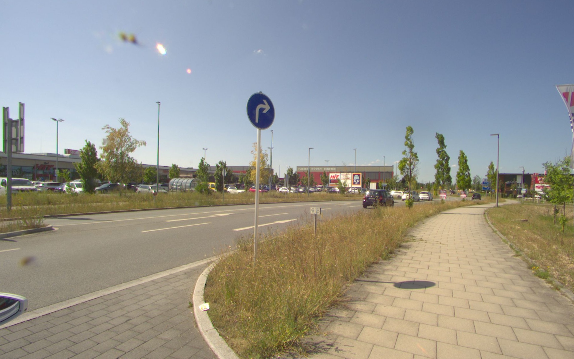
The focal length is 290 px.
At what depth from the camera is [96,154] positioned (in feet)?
88.7

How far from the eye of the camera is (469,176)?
37.9 meters

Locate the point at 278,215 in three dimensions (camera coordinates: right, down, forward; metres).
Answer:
(-0.49, 1.55, 15.52)

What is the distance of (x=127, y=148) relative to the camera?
23624mm

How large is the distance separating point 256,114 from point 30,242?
6.64 meters

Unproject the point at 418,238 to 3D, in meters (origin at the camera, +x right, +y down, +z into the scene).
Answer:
(3.96, 1.57, 8.89)

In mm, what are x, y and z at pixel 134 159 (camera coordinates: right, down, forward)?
(-12609, -1978, 24177)

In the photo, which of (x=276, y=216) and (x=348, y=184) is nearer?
(x=276, y=216)

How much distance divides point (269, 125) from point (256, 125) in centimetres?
29

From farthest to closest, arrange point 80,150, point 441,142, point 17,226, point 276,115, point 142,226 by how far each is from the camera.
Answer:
1. point 441,142
2. point 80,150
3. point 142,226
4. point 17,226
5. point 276,115

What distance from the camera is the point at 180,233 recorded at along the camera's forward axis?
363 inches

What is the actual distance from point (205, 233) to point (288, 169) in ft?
144

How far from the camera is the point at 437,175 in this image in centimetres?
3017

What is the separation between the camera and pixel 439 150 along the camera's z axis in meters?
30.0

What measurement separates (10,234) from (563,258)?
44.0ft

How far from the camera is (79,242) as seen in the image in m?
7.27

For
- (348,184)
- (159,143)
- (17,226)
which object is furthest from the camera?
(348,184)

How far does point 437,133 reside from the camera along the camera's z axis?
30020 mm

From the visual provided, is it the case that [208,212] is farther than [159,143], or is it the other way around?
[159,143]

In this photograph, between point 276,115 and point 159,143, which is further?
point 159,143

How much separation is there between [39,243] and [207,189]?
23.3 m

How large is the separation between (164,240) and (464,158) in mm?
40185

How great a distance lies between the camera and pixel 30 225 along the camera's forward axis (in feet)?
28.4
